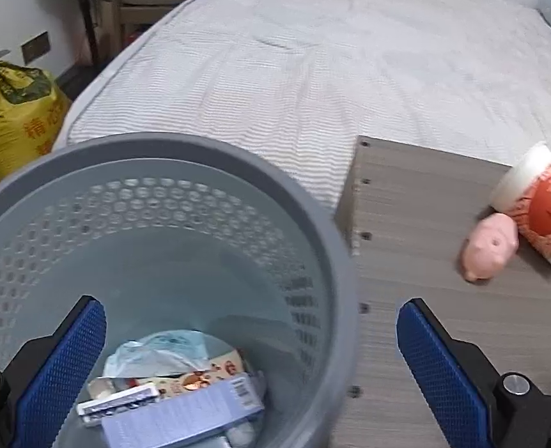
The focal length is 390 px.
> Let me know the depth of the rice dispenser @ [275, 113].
no rice dispenser in this image
